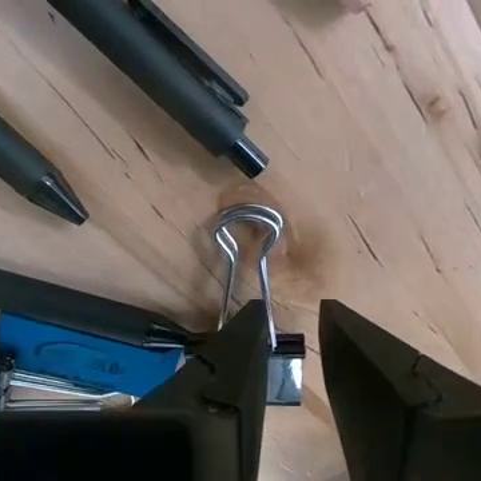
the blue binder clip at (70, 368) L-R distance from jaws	Left by 6.5 centimeters
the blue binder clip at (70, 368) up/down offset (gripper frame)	Down by 2.3 centimeters
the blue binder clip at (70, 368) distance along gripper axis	1.0 centimeters
